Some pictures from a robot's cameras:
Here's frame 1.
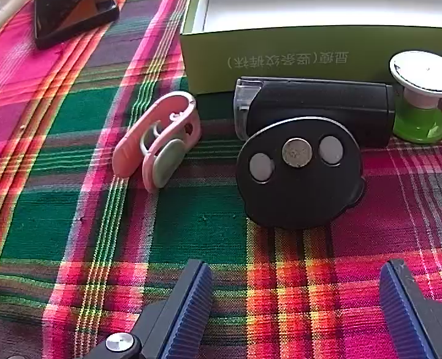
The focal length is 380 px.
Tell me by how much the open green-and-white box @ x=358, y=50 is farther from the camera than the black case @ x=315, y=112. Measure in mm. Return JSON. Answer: {"answer_mm": 24}
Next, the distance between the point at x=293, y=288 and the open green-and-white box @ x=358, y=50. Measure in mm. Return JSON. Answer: {"answer_mm": 117}
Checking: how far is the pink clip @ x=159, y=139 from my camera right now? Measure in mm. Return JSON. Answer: {"answer_mm": 152}
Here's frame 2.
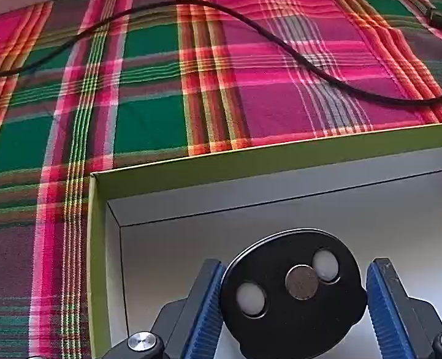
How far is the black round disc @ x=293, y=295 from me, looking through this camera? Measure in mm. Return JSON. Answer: {"answer_mm": 106}
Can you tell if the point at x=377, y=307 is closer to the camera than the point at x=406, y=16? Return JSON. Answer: {"answer": true}
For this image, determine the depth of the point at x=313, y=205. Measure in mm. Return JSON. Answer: {"answer_mm": 153}
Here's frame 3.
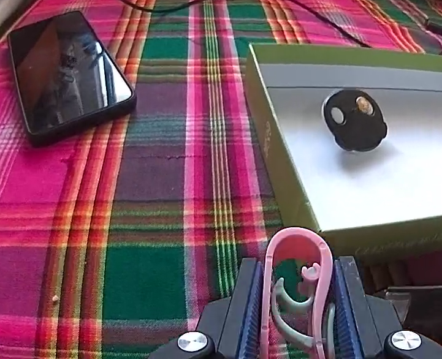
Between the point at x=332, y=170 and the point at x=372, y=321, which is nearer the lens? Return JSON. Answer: {"answer": "point at x=372, y=321"}
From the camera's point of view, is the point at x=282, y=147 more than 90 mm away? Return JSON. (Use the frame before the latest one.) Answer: {"answer": true}
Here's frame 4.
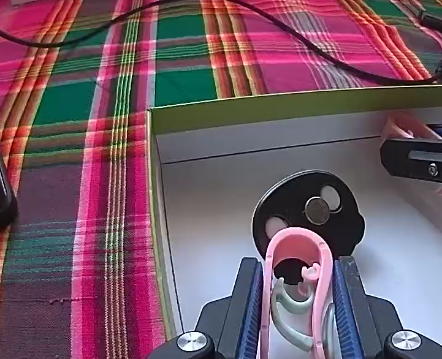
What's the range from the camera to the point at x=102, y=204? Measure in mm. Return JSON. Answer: {"answer_mm": 170}
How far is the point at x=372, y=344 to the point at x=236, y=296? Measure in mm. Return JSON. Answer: {"answer_mm": 38}
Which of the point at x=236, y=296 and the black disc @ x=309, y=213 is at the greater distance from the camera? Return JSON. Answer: {"answer": "black disc @ x=309, y=213"}
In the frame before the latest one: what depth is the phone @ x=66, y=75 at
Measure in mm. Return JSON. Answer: {"answer_mm": 243}
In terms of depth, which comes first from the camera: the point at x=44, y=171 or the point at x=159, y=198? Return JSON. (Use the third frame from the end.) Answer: {"answer": "point at x=159, y=198"}
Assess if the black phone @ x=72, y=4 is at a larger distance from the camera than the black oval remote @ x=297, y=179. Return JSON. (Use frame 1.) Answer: {"answer": true}
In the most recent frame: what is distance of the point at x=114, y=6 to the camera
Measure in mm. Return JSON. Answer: {"answer_mm": 300}
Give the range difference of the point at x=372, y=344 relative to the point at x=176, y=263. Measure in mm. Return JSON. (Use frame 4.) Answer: {"answer_mm": -76}
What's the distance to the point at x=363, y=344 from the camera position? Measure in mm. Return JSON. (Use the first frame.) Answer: {"answer_mm": 104}
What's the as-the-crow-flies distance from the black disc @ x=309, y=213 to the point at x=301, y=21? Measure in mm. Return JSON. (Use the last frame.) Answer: {"answer_mm": 199}
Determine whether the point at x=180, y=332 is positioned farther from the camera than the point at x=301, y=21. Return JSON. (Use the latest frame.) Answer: {"answer": false}
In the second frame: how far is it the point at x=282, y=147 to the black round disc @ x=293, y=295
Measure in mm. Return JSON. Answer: {"answer_mm": 52}
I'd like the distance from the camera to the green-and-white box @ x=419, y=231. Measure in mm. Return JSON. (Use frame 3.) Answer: {"answer_mm": 147}
